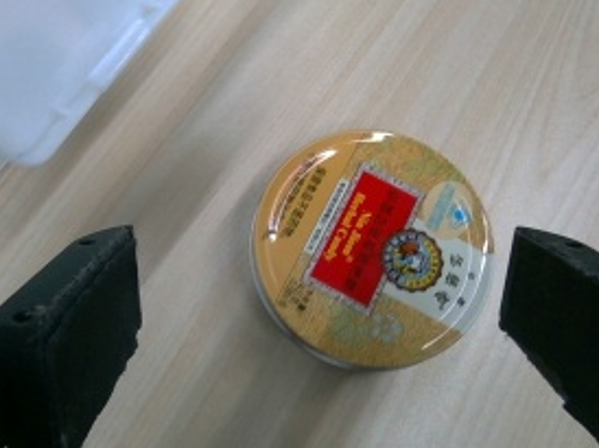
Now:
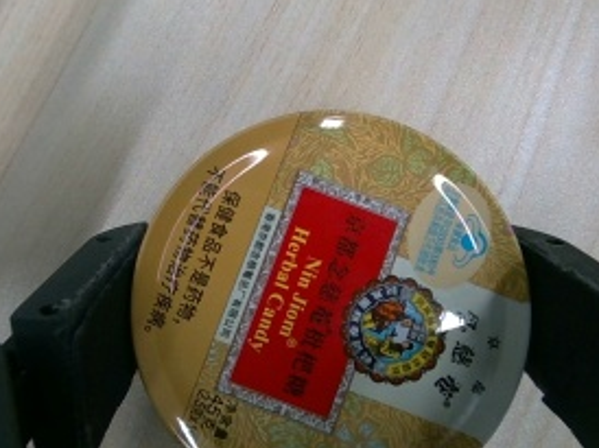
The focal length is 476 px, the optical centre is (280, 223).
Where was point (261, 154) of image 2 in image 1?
[340, 149]
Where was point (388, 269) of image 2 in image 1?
[410, 224]
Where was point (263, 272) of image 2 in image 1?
[336, 215]
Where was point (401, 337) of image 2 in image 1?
[415, 264]
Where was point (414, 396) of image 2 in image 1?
[421, 300]
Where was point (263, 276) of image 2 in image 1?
[335, 217]
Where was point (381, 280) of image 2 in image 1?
[405, 230]
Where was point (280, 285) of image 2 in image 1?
[345, 224]
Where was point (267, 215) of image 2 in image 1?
[341, 183]
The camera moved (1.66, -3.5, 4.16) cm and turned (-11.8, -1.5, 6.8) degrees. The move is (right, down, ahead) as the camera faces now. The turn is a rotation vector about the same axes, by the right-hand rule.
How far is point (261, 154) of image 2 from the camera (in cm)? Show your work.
Same point in image 1: (340, 149)
Lens distortion: small
Without the rotation = (340, 149) rotated by (11.8, 1.5, -6.8) degrees = (341, 36)
Parallax in y = 36 − 154 = -118 px
Pixels from centre = 36 − 223 = -187 px
Depth = (focal length × move down − pixels from centre × move ahead) / parallax = (476 × (-3.5) − (-187) × 4.16) / (-118) = (-1666 − (-777.92)) / (-118) = -888.08 / (-118) = 7.5 cm
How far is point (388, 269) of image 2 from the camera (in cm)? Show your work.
Same point in image 1: (410, 224)
Lens distortion: small
Without the rotation = (410, 224) rotated by (11.8, 1.5, -6.8) degrees = (420, 108)
Parallax in y = 108 − 269 = -161 px
Pixels from centre = 108 − 223 = -115 px
Depth = (focal length × move down − pixels from centre × move ahead) / parallax = (476 × (-3.5) − (-115) × 4.16) / (-161) = (-1666 − (-478.4)) / (-161) = -1187.6 / (-161) = 7.4 cm
